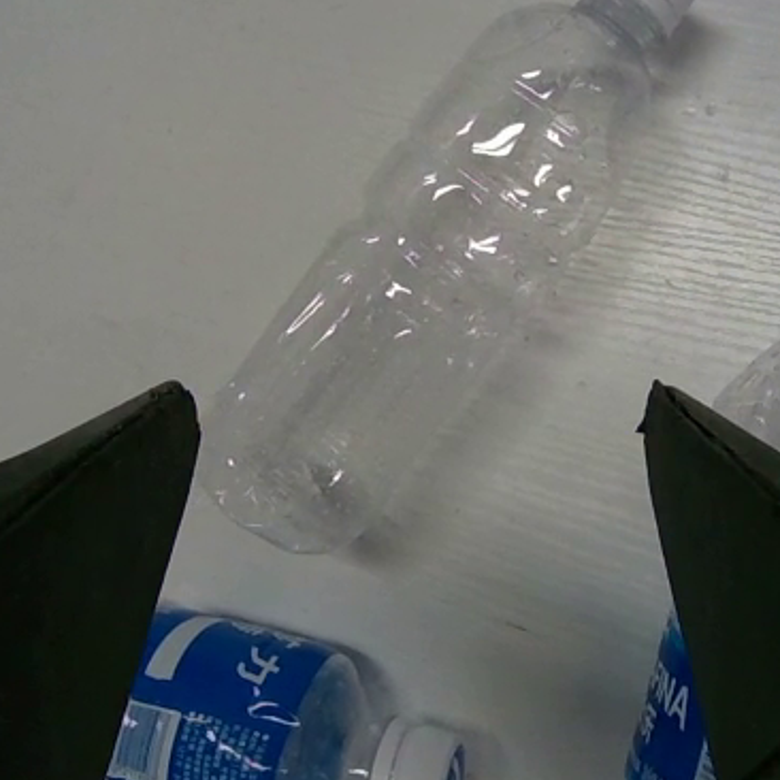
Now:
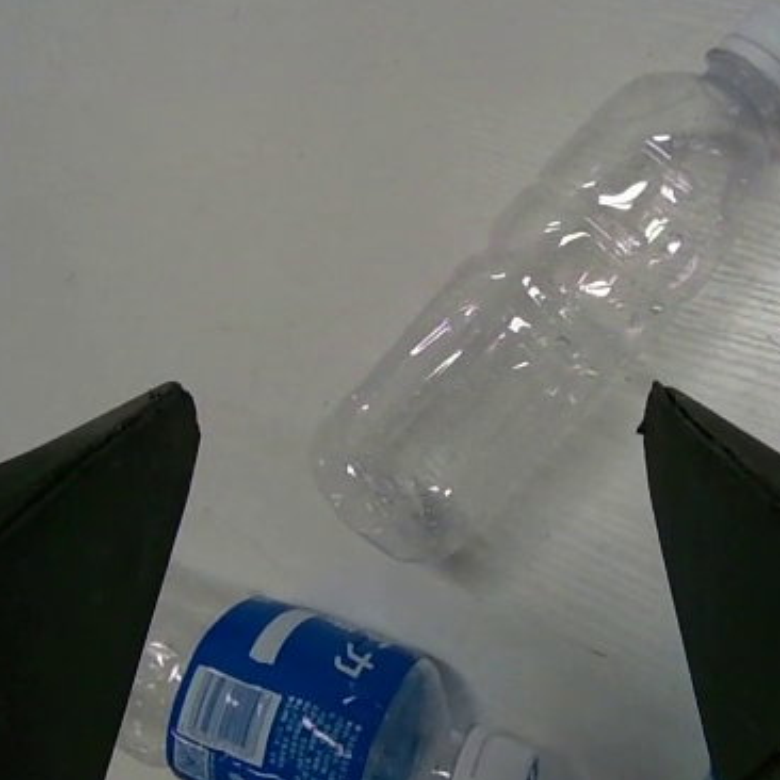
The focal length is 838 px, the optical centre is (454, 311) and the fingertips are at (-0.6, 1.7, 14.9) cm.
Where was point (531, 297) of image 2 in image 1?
[406, 259]
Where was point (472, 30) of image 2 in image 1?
out of view
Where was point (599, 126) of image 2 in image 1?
[468, 70]
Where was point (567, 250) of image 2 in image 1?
[445, 205]
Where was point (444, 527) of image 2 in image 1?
[344, 512]
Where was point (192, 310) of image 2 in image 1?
[66, 305]
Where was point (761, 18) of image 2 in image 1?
out of view
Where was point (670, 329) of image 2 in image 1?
[565, 281]
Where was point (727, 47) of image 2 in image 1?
out of view
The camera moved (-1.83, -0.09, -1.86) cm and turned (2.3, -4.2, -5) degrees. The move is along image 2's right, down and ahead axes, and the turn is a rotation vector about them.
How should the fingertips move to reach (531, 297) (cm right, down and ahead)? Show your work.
In image 1: (406, 259)
Lens distortion: small
With the camera's turn undone = (406, 259) rotated by (-2.3, 4.2, 5) degrees = (471, 291)
Disparity in x = 471 - 531 = -60 px
Pixels from centre = 471 - 454 = 17 px
Depth = (focal length * move right - pixels from centre * move ahead) / disparity = (838 * (-1.83) - 17 * (-1.86)) / (-60) = (-1533.54 - (-31.62)) / (-60) = -1501.92 / (-60) = 25.0 cm
Right of the camera = (x - centre x) * depth / focal length = (531 - 454) * 25.0 / 838 = 2.3 cm
Down from the camera = (y - centre y) * depth / focal length = (297 - 311) * 25.0 / 838 = -0.4 cm
Offset = (right, down, depth) - fingertips = (2.3, -0.4, 25.0) - (-0.6, 1.7, 14.9) = (2.9, -2.1, 10.1) cm
If I closed now, would that point be between the fingertips? no
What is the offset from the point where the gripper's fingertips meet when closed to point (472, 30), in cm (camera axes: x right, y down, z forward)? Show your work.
In image 1: out of view, so can't triangulate
Depth by eye ≈ 34.8 cm
Right of the camera = (x - centre x) * depth / focal length = (472 - 454) * 34.8 / 838 = 0.7 cm
Down from the camera = (y - centre y) * depth / focal length = (30 - 311) * 34.8 / 838 = -11.7 cm
Offset = (right, down, depth) - fingertips = (0.7, -11.7, 34.8) - (-0.6, 1.7, 14.9) = (1.3, -13.4, 19.9) cm
If I closed now, would that point be between the fingertips? no
